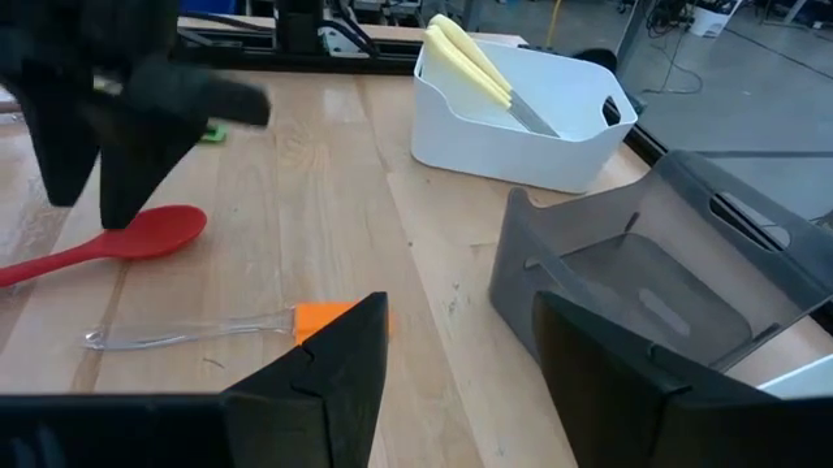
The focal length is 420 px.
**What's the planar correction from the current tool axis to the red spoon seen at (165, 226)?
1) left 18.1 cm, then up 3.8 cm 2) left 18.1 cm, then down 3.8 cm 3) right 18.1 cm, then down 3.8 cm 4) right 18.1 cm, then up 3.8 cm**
2

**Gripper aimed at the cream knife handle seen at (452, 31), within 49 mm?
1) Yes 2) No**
2

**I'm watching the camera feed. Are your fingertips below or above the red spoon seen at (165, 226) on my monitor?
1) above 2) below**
2

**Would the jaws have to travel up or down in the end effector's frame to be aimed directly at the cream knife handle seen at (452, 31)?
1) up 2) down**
1

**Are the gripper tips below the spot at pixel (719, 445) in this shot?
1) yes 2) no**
2

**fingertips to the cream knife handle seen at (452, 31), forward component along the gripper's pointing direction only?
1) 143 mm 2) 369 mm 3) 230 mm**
2

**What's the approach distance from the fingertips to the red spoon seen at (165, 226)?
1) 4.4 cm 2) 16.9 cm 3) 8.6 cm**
2

